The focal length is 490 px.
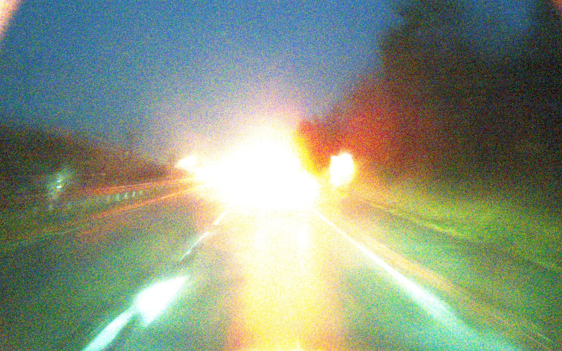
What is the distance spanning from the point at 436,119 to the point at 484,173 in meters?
8.68

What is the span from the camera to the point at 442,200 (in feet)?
58.6

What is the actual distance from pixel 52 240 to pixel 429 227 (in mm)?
9094

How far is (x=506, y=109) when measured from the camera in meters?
18.7

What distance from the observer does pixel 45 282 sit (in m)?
6.71

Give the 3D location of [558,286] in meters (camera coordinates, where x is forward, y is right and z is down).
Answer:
(6.22, 3.55, 1.36)

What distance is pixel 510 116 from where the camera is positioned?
18507mm

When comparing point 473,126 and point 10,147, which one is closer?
point 473,126

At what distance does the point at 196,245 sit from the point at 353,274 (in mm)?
3966

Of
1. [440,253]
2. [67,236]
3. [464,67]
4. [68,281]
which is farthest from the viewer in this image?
[464,67]

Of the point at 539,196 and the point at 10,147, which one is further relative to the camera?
the point at 10,147

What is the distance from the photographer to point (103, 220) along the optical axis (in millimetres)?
14625

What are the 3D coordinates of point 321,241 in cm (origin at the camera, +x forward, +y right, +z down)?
(1088, 91, 140)

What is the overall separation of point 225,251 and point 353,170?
103ft

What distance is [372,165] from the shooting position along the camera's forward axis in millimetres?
38772

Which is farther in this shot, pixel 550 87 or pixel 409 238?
pixel 550 87

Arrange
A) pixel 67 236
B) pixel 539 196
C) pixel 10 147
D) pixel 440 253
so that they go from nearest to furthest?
pixel 440 253
pixel 67 236
pixel 539 196
pixel 10 147

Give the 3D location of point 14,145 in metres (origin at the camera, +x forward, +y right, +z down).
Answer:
(35.70, -19.33, -2.07)

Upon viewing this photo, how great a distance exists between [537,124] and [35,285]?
15.5 meters

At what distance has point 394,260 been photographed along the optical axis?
8.41m

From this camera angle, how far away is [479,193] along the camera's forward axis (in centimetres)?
1610

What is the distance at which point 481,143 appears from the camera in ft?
66.2

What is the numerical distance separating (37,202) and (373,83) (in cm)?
2744
